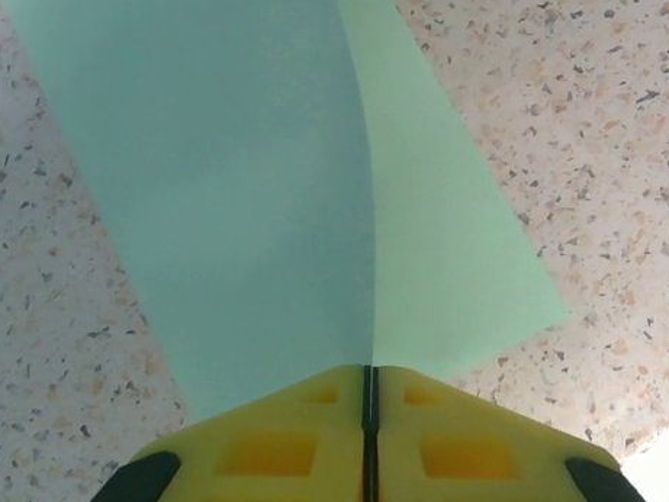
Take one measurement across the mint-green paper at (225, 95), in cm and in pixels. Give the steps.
Real size ≈ 9.8 cm
Endpoints: (78, 165), (397, 15)
Size in pixels = sqrt((397 - 78)^2 + (165 - 15)^2) = 353 px
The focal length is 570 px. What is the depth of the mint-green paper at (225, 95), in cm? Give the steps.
Depth = focal length * real size / size in pixels = 570 * 9.8 / 353 = 15.8 cm
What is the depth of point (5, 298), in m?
0.158
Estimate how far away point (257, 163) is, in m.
0.150
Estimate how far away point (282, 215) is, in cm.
14.8
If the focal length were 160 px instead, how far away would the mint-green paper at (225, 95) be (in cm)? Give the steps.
Depth = focal length * real size / size in pixels = 160 * 9.8 / 353 = 4.4 cm
